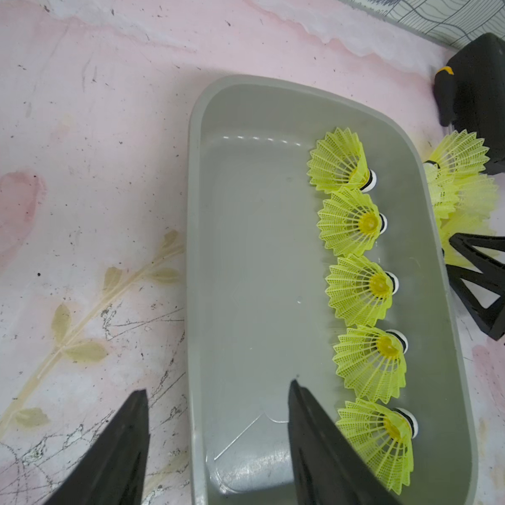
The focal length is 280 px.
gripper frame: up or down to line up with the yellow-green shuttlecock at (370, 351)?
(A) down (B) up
(A)
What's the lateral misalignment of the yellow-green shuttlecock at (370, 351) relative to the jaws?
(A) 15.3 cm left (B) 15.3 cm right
(B)
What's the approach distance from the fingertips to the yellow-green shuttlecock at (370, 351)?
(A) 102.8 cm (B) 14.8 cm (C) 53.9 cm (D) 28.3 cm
(B)
